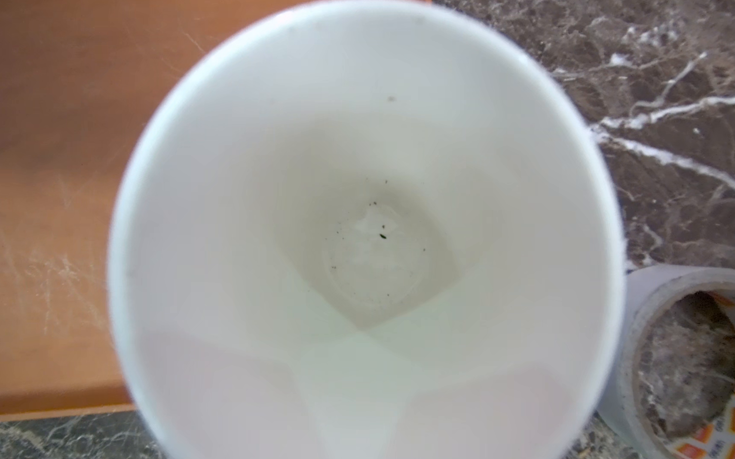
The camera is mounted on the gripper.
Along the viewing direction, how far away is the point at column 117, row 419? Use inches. 6.2 inches.
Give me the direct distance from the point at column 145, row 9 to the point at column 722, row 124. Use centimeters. 31.5 centimeters.
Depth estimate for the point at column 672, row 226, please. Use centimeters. 14.8 centimeters.
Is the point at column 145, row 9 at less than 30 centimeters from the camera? Yes.
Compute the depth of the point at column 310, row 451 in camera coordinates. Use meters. 0.056 meters.
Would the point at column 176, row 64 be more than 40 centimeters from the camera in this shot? No.
